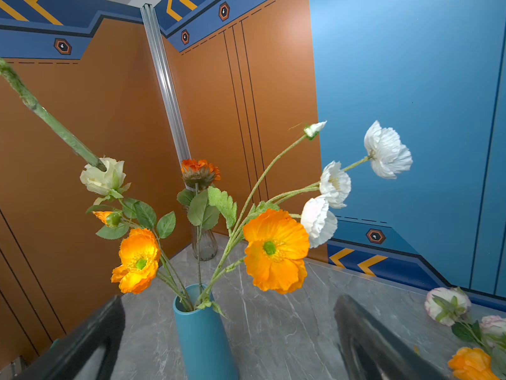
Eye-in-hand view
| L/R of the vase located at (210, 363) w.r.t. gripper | left |
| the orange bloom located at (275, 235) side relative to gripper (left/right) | right |
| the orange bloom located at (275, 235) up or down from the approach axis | down |
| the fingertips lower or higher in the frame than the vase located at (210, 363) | higher |
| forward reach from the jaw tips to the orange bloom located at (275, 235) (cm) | 8.9 |
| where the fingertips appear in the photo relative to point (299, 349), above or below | above |
